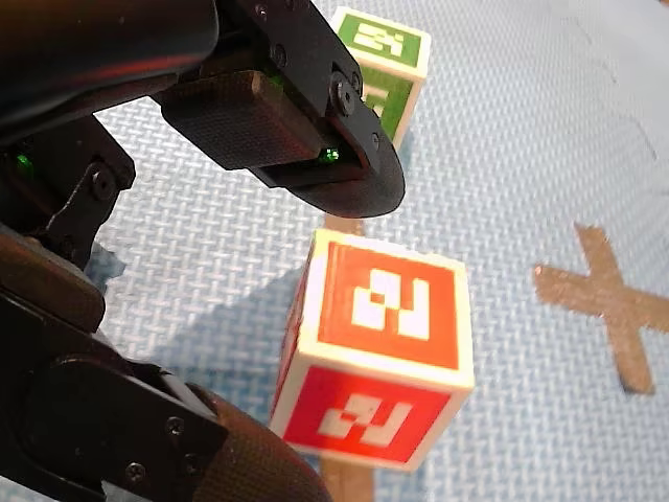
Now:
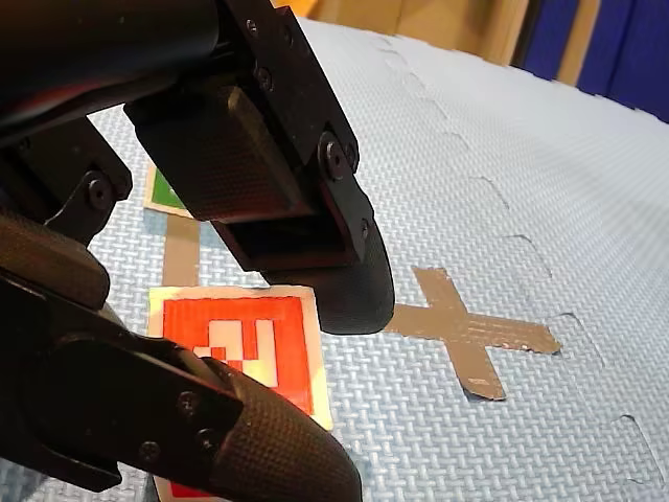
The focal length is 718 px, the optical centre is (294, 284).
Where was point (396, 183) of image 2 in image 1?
[554, 118]
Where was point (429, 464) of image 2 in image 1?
[584, 468]
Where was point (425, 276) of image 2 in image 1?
[587, 236]
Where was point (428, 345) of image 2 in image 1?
[589, 323]
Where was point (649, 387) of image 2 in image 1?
out of view
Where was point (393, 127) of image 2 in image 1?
[544, 48]
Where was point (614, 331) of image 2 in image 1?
out of view
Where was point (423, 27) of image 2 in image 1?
out of view
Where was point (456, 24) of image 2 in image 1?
out of view
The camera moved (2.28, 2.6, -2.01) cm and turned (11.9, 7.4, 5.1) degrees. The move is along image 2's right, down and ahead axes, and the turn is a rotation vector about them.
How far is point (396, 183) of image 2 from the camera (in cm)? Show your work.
Match in image 1: (554, 118)
Lens distortion: too large to triangulate
Depth ≈ 31.0 cm
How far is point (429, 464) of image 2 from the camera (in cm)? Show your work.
Match in image 1: (584, 468)
Lens distortion: too large to triangulate
Depth ≈ 16.9 cm
